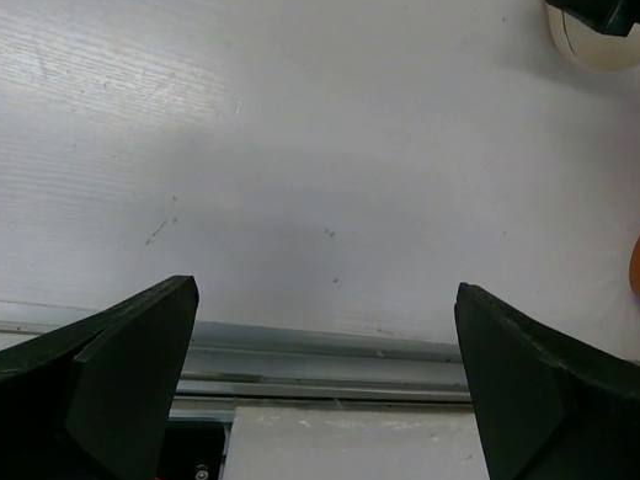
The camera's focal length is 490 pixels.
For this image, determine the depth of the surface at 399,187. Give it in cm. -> Depth: 38.8 cm.
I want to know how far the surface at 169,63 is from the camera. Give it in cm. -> It's roughly 32.4 cm from the lens.
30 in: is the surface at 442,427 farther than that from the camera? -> No
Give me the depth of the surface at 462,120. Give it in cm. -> Approximately 38.9 cm.
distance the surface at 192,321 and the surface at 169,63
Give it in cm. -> Close to 23.2 cm.
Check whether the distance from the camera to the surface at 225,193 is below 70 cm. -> Yes
